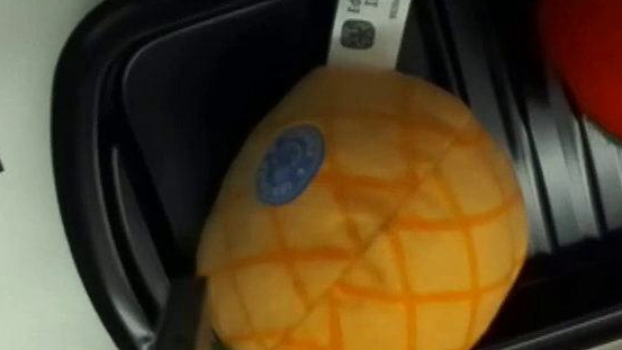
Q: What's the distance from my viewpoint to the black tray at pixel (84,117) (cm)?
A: 23.6cm
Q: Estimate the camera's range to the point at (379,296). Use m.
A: 0.207m
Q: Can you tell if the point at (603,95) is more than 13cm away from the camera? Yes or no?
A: Yes
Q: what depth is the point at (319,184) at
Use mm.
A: 209mm
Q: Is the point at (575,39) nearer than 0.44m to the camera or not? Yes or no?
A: Yes
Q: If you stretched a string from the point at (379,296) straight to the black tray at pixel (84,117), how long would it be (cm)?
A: 9.9cm
